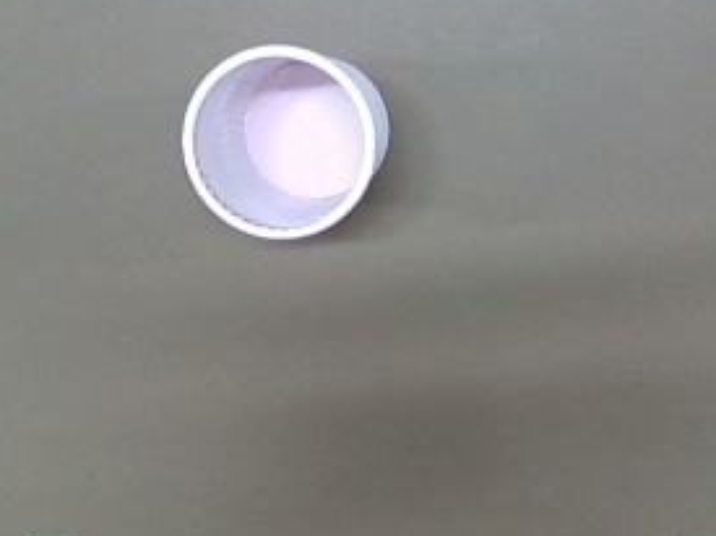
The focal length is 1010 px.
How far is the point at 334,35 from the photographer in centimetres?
54.2

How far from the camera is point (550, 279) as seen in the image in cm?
56.1

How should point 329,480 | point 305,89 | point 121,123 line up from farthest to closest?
point 329,480
point 121,123
point 305,89

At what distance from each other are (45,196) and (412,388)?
235mm

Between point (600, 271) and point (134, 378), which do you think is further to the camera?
point (134, 378)

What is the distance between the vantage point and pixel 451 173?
55.3 cm

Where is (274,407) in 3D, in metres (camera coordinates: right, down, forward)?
(-0.047, 0.080, 0.599)

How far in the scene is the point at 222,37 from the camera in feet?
1.805

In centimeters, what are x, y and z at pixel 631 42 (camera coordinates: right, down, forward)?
(14.7, -12.1, 52.4)

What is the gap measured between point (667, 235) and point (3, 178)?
1.226 feet

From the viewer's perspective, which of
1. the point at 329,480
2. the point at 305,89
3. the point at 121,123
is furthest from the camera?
the point at 329,480

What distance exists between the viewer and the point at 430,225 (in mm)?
562

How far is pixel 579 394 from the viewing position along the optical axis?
0.575 meters

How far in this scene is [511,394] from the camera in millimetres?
580

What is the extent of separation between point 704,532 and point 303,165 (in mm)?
315

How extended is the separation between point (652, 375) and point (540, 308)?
75mm

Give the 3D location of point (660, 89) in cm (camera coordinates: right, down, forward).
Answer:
(16.3, -9.6, 52.8)

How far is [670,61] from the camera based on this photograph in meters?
0.524

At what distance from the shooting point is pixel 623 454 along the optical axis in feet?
1.906

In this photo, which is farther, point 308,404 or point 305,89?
point 308,404

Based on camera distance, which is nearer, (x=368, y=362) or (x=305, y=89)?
(x=305, y=89)

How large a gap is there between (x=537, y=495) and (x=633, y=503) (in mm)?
56

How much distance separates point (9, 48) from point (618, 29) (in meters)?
0.334
